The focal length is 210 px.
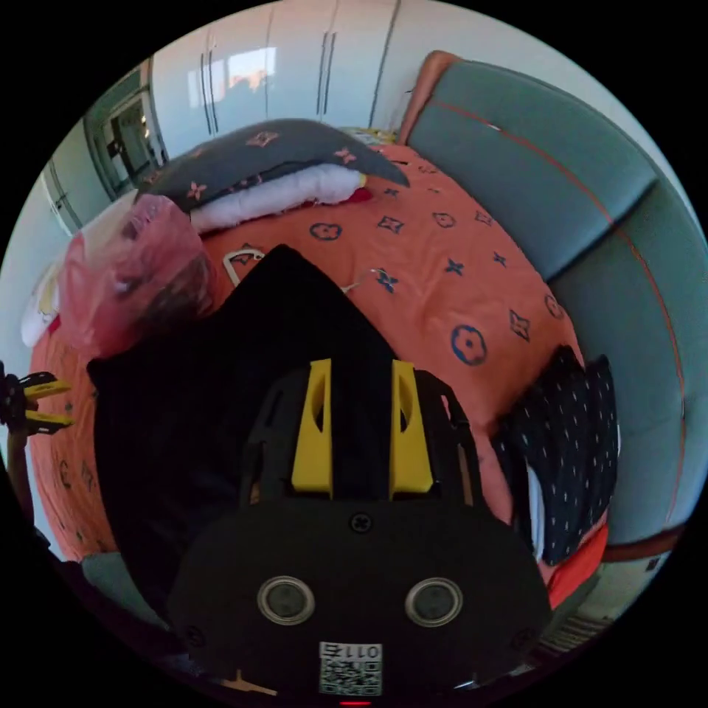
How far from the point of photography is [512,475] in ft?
0.803

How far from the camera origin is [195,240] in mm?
217

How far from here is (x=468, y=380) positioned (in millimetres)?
293

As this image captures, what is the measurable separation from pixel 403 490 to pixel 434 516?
16 mm

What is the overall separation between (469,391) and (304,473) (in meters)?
0.296

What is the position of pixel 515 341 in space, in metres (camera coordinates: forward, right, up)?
(0.324, 0.303, 0.036)

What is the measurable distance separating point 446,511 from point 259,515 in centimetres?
5.1

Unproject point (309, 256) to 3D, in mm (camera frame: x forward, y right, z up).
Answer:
(350, -86, 193)

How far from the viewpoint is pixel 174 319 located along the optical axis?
240mm

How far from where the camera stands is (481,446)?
262 millimetres

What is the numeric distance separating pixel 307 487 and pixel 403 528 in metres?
0.032

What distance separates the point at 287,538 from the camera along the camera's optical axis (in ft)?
0.129

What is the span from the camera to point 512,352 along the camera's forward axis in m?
0.316

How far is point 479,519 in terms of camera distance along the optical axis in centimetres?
4.2

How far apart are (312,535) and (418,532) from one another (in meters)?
0.027

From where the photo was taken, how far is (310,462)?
6.5 cm

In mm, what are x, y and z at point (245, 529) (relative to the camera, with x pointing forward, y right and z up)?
(40, -29, -45)
